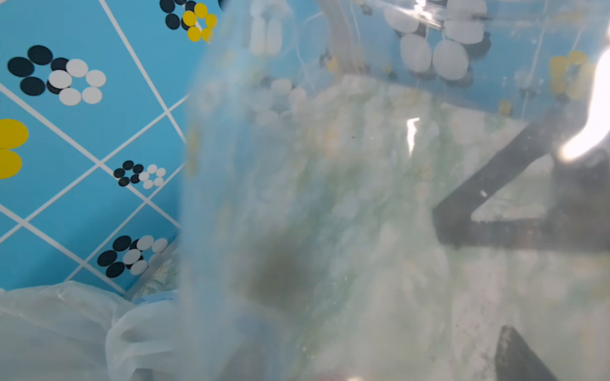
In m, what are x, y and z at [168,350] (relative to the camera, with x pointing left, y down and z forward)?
(0.076, 0.086, 0.216)

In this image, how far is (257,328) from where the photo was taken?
31.2 centimetres

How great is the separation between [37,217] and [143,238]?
139 mm

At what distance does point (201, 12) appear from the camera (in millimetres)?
505

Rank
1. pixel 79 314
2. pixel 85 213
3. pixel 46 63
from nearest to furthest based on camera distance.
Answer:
pixel 79 314 < pixel 46 63 < pixel 85 213

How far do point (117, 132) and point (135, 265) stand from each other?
21.9cm

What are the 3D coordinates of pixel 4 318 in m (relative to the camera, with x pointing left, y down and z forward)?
(0.200, 0.081, 0.278)

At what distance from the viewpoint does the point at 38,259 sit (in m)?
0.516

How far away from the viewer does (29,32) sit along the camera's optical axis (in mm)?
401

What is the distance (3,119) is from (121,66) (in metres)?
0.126

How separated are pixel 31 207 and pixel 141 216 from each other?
0.131 m

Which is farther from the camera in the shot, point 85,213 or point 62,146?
point 85,213

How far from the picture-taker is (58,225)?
0.514m

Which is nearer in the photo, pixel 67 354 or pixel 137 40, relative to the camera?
pixel 67 354

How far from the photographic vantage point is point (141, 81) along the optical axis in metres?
0.494

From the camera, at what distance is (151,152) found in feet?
1.815

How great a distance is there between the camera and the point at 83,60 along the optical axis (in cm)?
44.2

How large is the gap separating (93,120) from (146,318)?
347 millimetres

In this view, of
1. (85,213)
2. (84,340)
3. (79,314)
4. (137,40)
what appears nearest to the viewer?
(79,314)

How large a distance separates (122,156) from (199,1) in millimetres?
235

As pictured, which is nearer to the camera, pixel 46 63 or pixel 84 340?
pixel 84 340

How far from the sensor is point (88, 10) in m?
0.423

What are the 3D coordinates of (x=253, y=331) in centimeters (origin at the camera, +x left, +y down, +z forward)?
(4.2, 11.9, 31.8)
